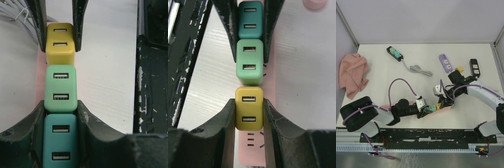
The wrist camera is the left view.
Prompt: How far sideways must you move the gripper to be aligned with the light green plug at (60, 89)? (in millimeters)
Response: 1 millimeter left.

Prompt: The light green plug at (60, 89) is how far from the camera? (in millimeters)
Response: 119 millimeters.

